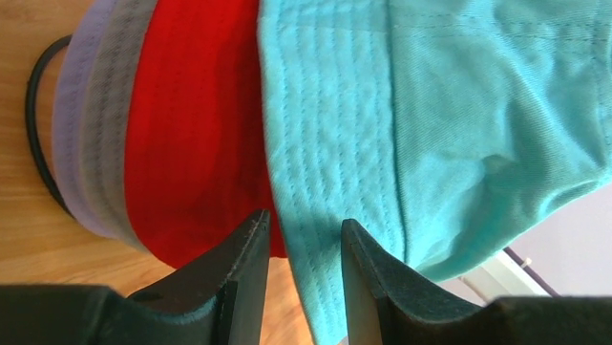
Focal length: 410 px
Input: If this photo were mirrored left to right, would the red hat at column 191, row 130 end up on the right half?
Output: yes
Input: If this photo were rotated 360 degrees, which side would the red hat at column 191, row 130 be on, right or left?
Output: left
